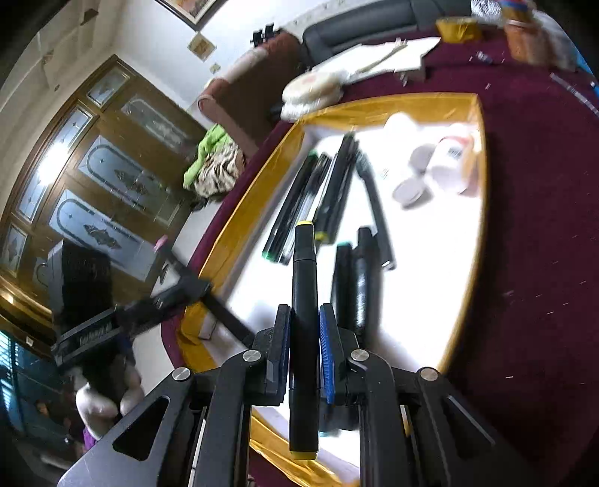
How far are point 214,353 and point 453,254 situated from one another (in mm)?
234

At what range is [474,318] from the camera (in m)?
0.10

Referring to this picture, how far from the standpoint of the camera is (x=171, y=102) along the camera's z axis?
2.18 metres

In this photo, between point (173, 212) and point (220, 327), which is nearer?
point (220, 327)

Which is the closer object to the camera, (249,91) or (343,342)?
(343,342)

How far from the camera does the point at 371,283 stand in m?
0.14

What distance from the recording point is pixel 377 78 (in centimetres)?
29.4

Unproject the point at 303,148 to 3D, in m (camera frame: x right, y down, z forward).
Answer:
(0.003, -0.139, 0.282)

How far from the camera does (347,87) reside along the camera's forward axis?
0.33 meters

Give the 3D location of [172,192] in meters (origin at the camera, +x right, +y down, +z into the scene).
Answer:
(-1.625, -0.776, 2.519)

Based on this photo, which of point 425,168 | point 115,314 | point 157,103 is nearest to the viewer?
point 115,314

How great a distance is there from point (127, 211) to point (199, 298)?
283.8cm

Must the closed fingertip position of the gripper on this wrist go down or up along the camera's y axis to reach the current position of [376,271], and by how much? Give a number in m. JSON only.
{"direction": "up", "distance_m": 0.025}

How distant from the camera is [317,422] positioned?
8.4 cm

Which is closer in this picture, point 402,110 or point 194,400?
point 194,400

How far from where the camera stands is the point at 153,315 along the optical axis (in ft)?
0.44

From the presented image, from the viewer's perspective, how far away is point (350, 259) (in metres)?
0.16

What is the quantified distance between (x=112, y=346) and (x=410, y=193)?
0.26 metres

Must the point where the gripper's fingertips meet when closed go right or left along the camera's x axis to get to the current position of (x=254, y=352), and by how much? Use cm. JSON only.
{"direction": "left", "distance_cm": 1.9}

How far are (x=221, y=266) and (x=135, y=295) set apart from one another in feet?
9.59

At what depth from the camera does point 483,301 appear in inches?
4.15

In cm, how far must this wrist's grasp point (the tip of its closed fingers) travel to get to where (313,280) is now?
2.3

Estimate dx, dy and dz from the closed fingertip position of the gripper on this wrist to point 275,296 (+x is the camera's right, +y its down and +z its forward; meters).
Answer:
(-0.024, 0.001, 0.073)

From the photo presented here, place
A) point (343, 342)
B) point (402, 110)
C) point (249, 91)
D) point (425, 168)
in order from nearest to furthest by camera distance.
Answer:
point (343, 342)
point (425, 168)
point (402, 110)
point (249, 91)

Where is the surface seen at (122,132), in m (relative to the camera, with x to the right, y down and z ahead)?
(-2.136, -1.452, 1.831)

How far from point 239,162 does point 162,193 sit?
1615mm

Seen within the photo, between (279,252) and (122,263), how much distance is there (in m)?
2.87
